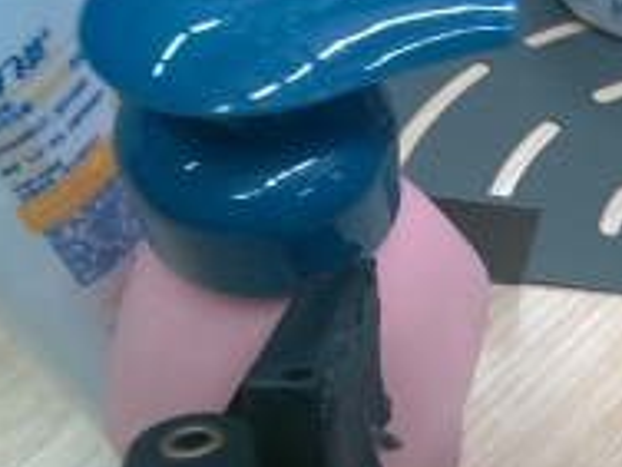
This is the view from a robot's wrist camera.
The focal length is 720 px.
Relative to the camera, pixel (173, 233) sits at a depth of 82 mm.
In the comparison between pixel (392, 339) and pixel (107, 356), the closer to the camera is pixel (392, 339).
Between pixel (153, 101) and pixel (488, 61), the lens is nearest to pixel (153, 101).
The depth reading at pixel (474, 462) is 194 mm.
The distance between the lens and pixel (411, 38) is 70 mm.
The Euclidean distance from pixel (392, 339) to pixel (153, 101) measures 49 mm.
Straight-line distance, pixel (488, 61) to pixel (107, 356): 194 mm.
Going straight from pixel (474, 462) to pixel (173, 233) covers 142 mm.
